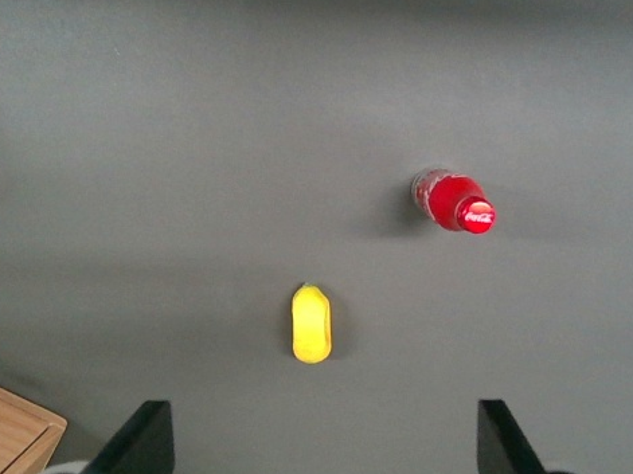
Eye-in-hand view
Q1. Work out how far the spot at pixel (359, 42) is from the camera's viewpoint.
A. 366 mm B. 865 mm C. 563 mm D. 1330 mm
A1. C

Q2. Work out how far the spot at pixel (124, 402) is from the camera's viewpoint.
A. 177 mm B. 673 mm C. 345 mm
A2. B

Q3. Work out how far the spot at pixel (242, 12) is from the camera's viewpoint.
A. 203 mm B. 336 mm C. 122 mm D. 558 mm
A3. D

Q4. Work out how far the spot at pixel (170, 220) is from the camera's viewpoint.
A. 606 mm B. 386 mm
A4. A

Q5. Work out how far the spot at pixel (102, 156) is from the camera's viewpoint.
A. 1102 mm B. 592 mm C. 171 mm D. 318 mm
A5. B

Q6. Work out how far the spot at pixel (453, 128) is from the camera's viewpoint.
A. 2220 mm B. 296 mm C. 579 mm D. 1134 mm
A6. C

